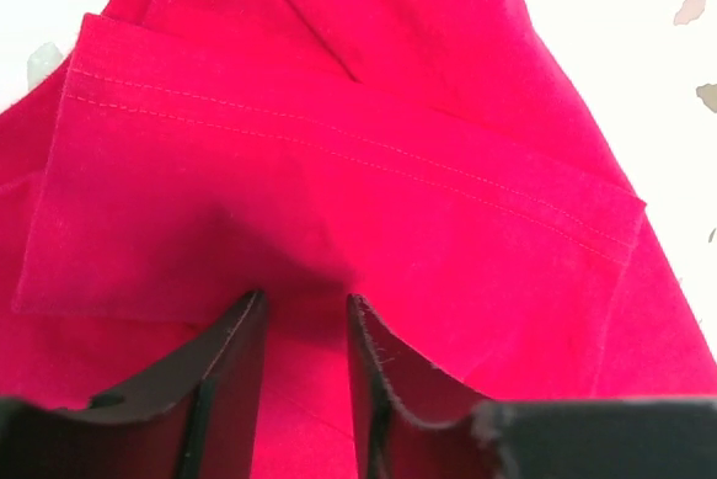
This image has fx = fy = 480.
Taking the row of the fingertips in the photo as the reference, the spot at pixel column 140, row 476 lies below it.
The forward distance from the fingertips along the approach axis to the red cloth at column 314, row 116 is 3.7 cm.
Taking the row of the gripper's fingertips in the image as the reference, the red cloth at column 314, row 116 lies above it.
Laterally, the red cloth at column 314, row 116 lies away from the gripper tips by 0.3 cm right.
